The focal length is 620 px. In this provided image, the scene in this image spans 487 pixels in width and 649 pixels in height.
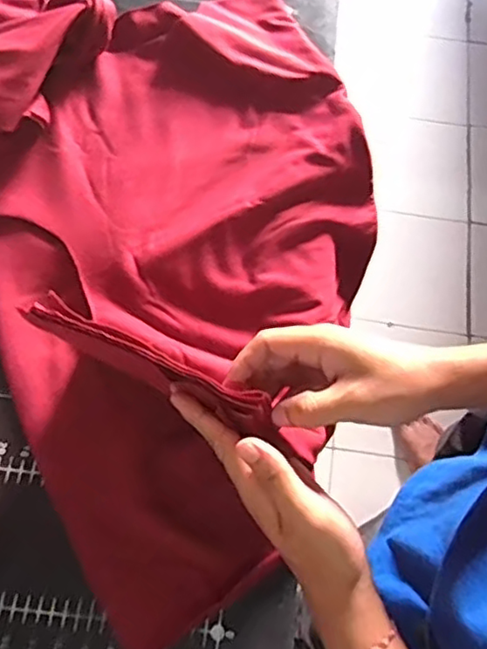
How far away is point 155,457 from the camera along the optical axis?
538 millimetres

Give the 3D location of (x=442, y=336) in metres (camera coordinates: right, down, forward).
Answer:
(0.502, 0.023, 1.566)

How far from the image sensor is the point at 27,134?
619 mm

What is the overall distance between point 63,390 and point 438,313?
1.217 metres

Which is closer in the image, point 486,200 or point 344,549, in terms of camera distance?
point 344,549

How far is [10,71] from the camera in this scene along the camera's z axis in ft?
1.948

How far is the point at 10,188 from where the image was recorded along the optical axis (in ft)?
2.002

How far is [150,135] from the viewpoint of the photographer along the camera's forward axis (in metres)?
0.635

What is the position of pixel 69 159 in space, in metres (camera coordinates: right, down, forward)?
(-0.177, -0.170, 0.619)

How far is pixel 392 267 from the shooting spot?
159.7 centimetres

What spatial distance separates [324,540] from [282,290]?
0.257 m

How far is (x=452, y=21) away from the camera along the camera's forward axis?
1916 mm

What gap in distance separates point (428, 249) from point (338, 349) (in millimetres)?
1332

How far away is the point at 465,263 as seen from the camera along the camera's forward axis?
1.646 metres

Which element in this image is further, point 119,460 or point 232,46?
point 232,46

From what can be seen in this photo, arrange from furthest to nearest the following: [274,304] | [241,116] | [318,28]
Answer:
[318,28]
[241,116]
[274,304]

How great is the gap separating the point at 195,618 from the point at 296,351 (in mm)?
243

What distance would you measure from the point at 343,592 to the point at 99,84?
0.547 m

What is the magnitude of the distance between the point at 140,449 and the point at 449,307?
4.027 feet

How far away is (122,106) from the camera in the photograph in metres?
0.639

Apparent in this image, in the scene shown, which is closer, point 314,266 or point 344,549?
point 344,549

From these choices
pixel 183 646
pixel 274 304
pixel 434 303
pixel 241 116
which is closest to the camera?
pixel 183 646

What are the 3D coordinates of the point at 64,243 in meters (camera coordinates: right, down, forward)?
(-0.172, -0.080, 0.593)
